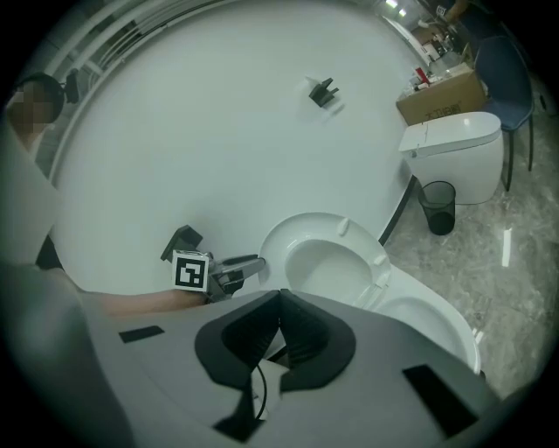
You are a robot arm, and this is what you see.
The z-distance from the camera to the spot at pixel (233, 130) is 53.9 centimetres.
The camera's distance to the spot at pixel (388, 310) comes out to 32.1 centimetres.
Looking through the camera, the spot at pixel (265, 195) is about 62.5 centimetres away.
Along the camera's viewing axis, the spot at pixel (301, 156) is 63.1 centimetres out.
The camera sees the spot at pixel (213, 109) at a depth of 49.4 centimetres.
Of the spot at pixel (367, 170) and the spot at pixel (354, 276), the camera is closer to the spot at pixel (354, 276).
